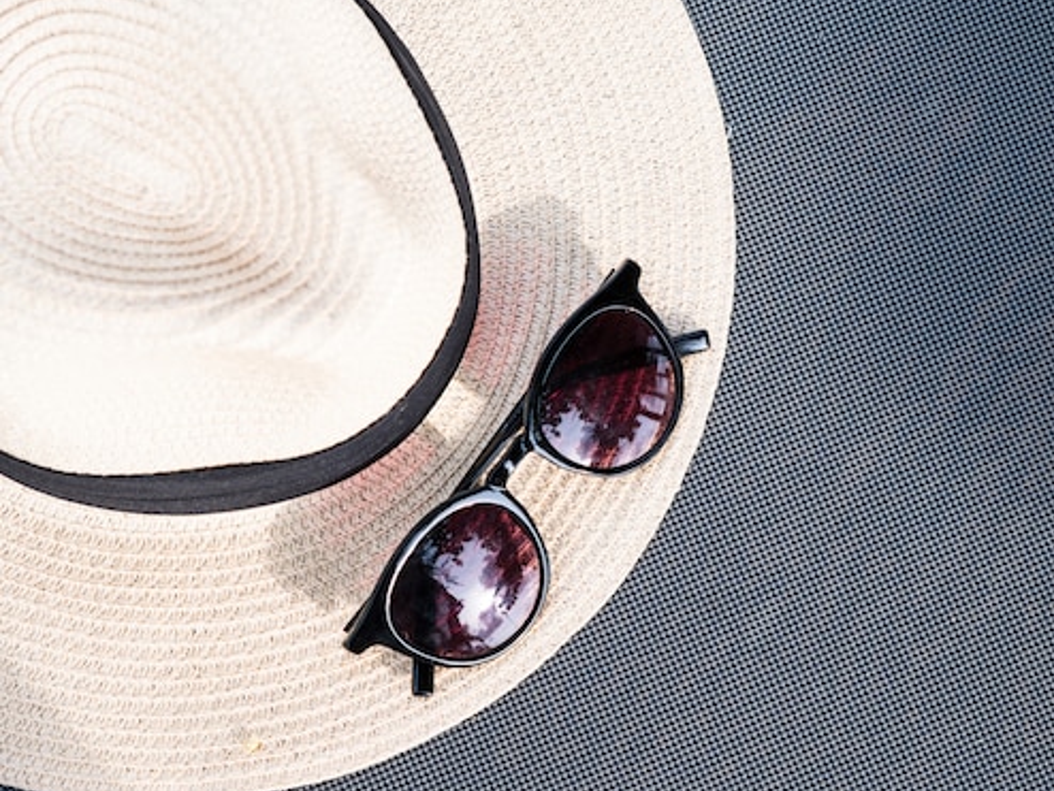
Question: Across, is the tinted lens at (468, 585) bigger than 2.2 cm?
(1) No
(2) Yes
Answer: 2

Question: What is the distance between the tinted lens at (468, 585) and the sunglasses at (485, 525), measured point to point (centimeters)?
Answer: 2.0 cm

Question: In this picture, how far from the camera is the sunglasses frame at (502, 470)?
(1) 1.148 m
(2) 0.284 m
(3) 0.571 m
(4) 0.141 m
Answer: 3

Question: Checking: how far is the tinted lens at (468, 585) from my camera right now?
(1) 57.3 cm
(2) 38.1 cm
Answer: 1

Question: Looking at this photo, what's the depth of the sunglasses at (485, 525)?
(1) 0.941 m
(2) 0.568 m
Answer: 2

